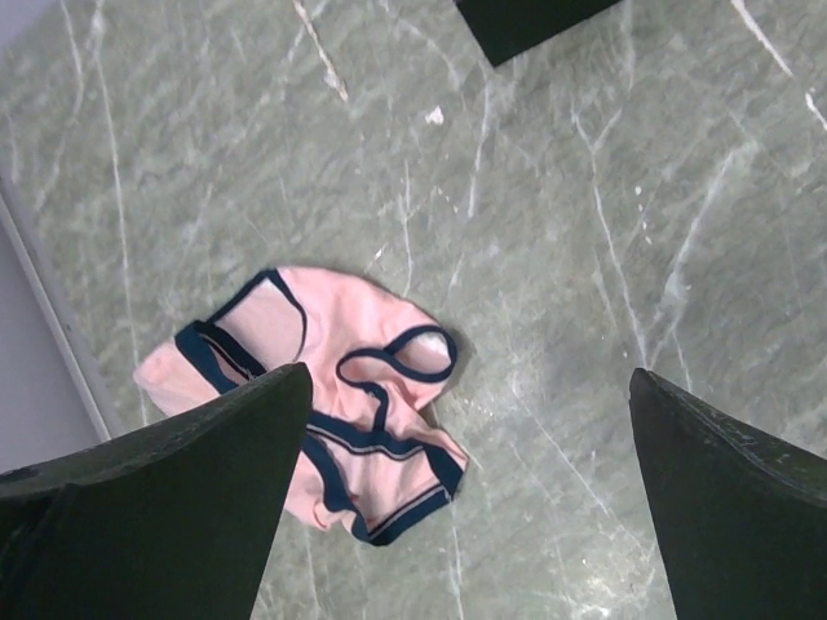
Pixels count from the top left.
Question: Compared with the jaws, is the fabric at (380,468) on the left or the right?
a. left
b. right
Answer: a

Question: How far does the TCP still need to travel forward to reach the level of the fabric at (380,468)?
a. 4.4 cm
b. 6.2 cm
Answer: b

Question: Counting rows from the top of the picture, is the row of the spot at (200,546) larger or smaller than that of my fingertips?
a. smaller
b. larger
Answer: b

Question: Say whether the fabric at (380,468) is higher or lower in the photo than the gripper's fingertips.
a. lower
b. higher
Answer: a

